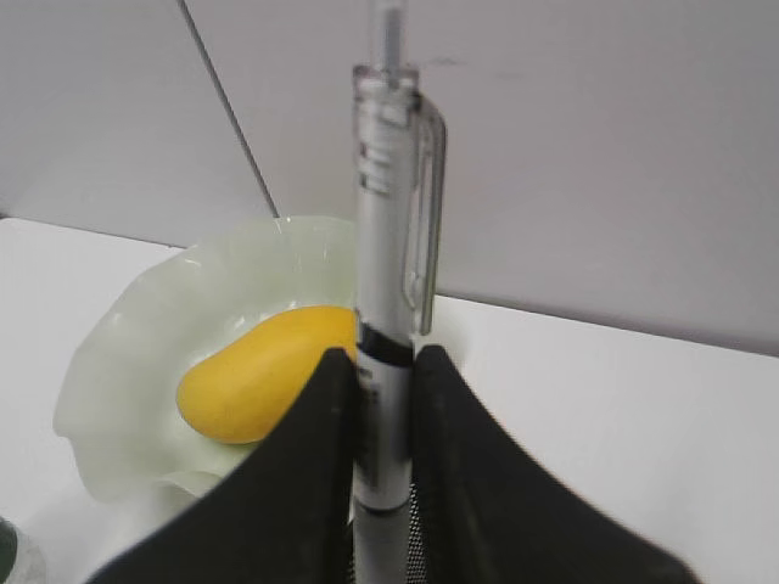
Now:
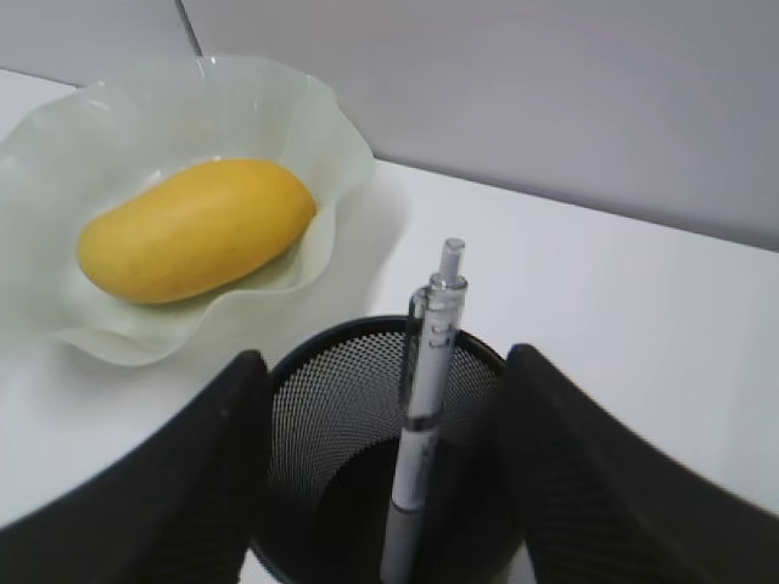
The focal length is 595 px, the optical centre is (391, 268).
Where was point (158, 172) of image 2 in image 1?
[243, 319]
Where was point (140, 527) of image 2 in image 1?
on the gripper
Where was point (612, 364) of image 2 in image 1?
[682, 487]
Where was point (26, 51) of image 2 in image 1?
[129, 221]
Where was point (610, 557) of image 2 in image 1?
on the gripper
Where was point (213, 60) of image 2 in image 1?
[288, 219]
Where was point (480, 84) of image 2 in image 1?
[524, 228]
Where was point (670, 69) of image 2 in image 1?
[695, 208]
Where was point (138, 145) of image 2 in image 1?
[225, 297]
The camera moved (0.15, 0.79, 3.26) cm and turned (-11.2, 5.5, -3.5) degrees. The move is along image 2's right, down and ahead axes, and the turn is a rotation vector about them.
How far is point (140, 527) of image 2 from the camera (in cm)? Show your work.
In image 1: it moves with the camera, so can't triangulate
Depth by eye ≈ 6.5 cm
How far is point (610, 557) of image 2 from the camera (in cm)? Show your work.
In image 1: it moves with the camera, so can't triangulate
Depth by eye ≈ 6.9 cm
